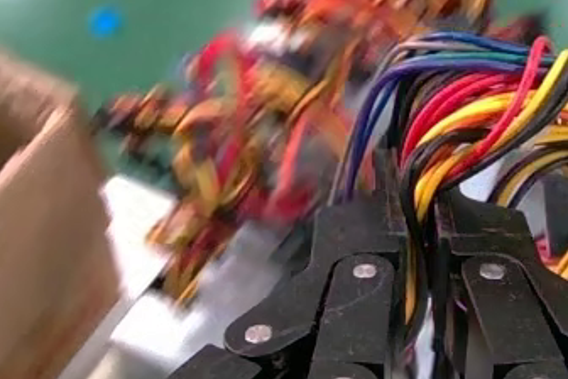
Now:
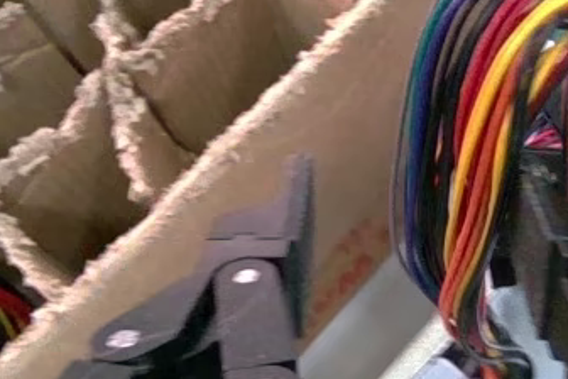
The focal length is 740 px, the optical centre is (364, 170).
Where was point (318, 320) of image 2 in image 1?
out of view
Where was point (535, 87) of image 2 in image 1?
moved
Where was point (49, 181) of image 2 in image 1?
out of view
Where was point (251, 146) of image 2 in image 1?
out of view
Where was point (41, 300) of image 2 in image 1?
out of view
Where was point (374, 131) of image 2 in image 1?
out of view
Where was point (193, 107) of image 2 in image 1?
out of view
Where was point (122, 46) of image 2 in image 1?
out of view
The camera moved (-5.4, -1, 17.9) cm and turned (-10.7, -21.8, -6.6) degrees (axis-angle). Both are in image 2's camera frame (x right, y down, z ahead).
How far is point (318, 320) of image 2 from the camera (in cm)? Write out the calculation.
Match in image 1: out of view, so can't triangulate
Depth by eye: about 52.8 cm
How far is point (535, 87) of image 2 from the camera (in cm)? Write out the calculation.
Match in image 1: it moved, so can't triangulate
Depth by eye: about 16.3 cm
